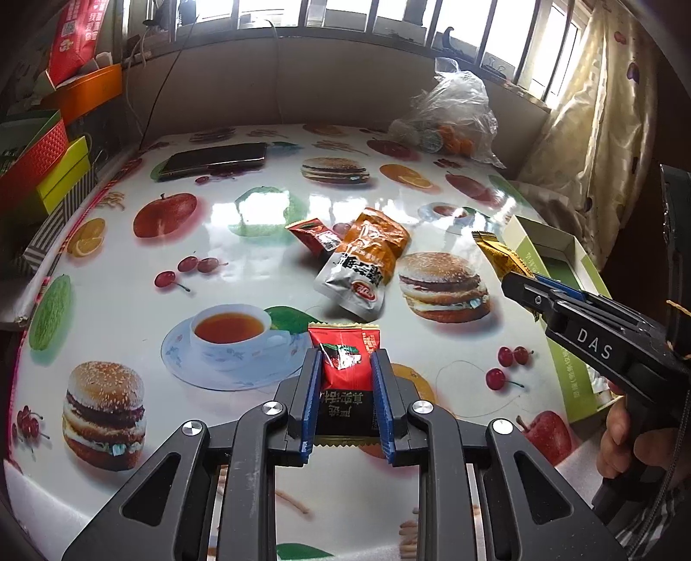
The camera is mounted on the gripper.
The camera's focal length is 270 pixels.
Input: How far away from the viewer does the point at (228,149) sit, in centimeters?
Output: 33.5 cm.
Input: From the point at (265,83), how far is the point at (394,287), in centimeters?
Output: 49.8 cm.
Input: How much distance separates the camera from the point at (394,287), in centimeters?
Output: 22.0 cm.
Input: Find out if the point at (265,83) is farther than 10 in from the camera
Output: Yes.
